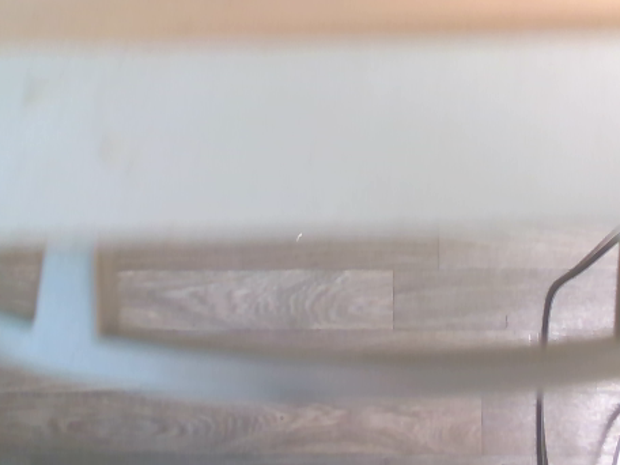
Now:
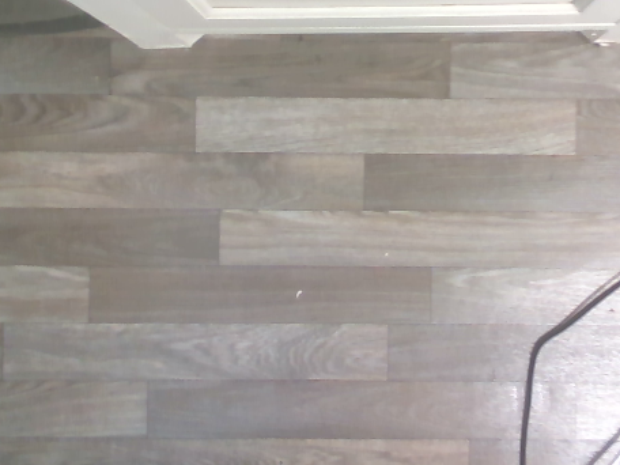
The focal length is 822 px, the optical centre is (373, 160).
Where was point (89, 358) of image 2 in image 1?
hidden
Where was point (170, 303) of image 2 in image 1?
[164, 250]
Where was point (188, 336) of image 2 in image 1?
[183, 284]
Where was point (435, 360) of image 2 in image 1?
[444, 308]
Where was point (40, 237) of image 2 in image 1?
hidden
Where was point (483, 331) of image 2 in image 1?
[494, 275]
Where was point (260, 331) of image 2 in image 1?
[259, 278]
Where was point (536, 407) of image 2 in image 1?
hidden
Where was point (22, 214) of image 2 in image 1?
hidden
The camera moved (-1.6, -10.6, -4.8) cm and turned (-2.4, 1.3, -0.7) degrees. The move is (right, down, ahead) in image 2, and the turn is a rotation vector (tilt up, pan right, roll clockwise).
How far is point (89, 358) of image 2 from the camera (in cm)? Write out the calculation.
Match in image 1: hidden, so can't triangulate
Depth by eye ≈ 93.5 cm
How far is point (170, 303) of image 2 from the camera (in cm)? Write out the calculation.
Match in image 1: (164, 250)
Lens distortion: small
Corrected for the turn = (164, 250) rotated by (2.4, -1.3, 0.7) degrees = (144, 213)
Disparity in y = 213 - 303 = -90 px
Pixels from centre = 213 - 160 = 53 px
Depth = (focal length * move down - pixels from centre * move ahead) / disparity = (822 * (-10.6) - 53 * (-4.8)) / (-90) = (-8713.2 - (-254.4)) / (-90) = -8458.8 / (-90) = 94.0 cm
